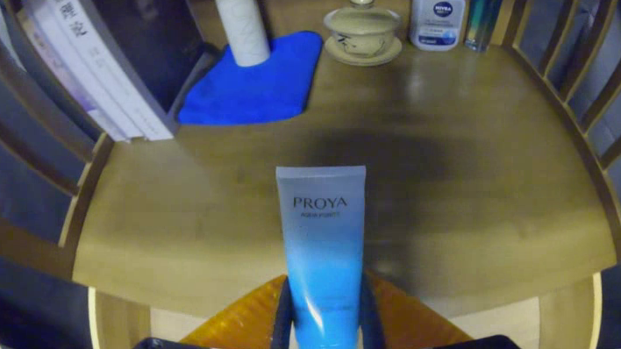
> Give the pixel coordinates of the blue tube.
column 322, row 259
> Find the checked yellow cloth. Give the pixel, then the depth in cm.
Not in the image
> Which has the larger depth value, pixel column 525, row 305 or the folded blue cloth?
The folded blue cloth
> Report the depth value at pixel column 433, row 235. (Unit: cm)
Roughly 17.7 cm
